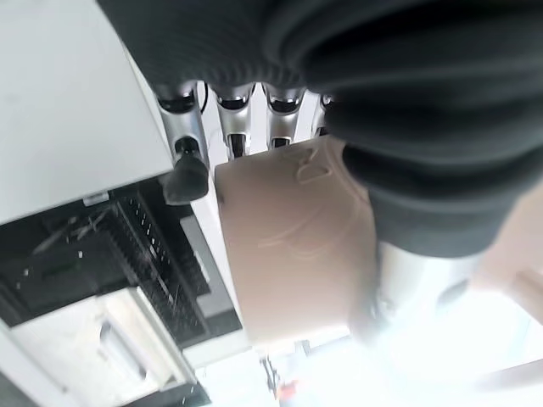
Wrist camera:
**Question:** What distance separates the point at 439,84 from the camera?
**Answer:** approximately 0.044 meters

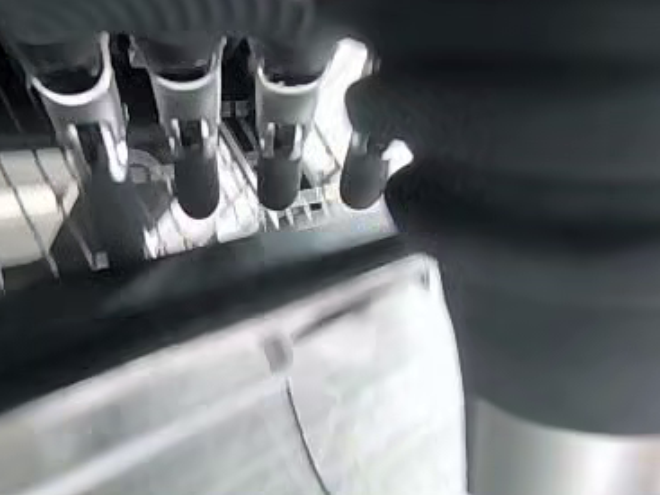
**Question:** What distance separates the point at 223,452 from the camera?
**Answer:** approximately 0.709 meters

